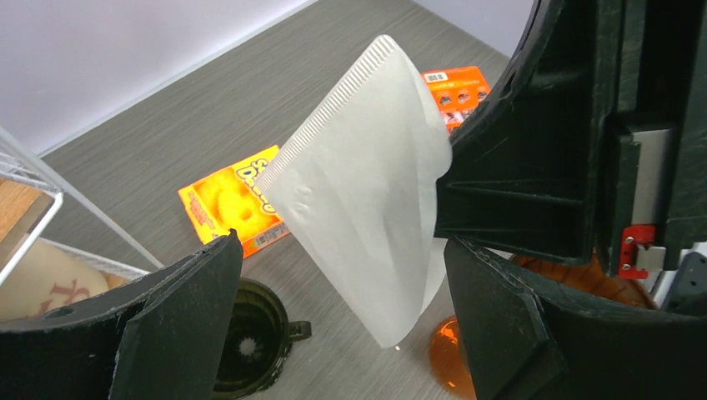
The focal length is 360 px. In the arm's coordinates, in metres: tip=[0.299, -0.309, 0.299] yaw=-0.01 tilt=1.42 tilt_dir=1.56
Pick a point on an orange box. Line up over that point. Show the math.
Orange box: pixel (227, 204)
Where the gripper would land: (343, 273)
Gap right in the image ~ -0.134 m
Gap up in the image ~ 0.157 m
Image right, in the arm's axes = (cos(yaw), sin(yaw)) = (cos(-0.01), sin(-0.01)) = (1.000, -0.010)
Image up, in the arm's axes = (-sin(yaw), cos(yaw)) = (0.010, 1.000)
Move = gap right * image right + gap up * image up = -0.134 * (1.000, -0.010) + 0.157 * (0.010, 1.000) = (-0.132, 0.158) m
Target = tip + move = (0.299, -0.309) + (-0.132, 0.158) = (0.167, -0.151) m
Distance to move = sqrt((-0.132)**2 + 0.158**2) = 0.206 m
Lined up to begin with (within 0.02 m)? 0.206 >= 0.02, so no
